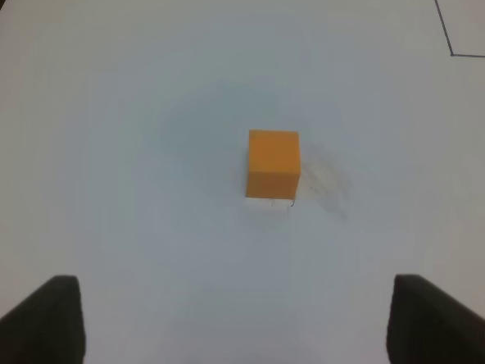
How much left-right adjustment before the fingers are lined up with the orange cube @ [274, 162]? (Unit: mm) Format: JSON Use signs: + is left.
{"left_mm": -34}
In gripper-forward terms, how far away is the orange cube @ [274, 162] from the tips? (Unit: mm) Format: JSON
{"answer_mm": 243}
